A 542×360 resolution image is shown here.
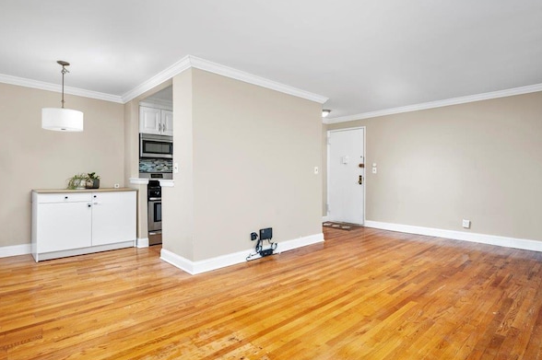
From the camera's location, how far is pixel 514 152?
14.7 feet

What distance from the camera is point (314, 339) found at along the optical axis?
6.45 ft

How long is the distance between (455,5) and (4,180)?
5395mm

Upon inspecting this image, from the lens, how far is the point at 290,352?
1.82 meters

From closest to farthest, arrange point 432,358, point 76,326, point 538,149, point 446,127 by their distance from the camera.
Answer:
point 432,358
point 76,326
point 538,149
point 446,127

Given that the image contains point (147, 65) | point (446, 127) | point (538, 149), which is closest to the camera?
point (147, 65)

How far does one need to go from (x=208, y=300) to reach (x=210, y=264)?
815 mm

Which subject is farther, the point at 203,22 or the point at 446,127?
the point at 446,127

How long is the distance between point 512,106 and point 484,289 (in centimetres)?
317

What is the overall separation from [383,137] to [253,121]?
3231 mm

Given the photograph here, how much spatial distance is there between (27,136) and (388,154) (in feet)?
19.8

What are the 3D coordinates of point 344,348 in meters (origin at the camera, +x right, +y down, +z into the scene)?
(0.47, 1.07, 1.87)

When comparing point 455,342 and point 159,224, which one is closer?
point 455,342

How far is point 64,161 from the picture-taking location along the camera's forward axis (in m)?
4.27

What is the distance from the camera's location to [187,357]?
174cm

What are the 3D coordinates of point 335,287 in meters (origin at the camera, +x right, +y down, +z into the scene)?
(0.63, 1.05, 2.86)

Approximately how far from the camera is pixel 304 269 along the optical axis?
11.2 feet

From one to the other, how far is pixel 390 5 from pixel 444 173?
378cm

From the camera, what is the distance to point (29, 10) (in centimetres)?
224

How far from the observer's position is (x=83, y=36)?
2.67 meters

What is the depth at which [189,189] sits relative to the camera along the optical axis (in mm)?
3257

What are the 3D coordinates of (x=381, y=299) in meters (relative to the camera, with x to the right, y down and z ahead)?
(0.97, 1.06, 2.60)

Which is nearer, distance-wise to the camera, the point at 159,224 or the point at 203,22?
the point at 203,22
